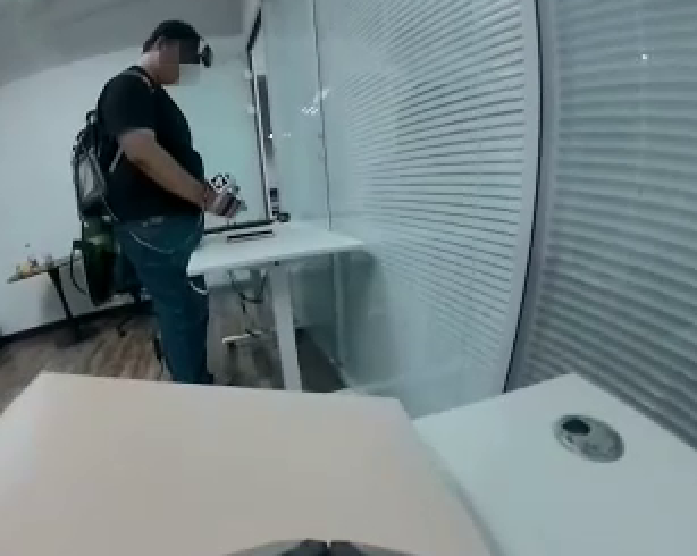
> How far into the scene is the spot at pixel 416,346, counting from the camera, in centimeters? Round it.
About 100 cm
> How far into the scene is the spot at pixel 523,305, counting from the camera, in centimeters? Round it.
About 59 cm
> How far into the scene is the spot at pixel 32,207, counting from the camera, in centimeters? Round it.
About 255 cm
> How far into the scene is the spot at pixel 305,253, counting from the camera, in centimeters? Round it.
About 116 cm
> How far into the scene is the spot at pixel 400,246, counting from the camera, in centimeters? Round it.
About 103 cm
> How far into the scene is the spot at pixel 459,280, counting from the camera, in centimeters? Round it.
About 78 cm
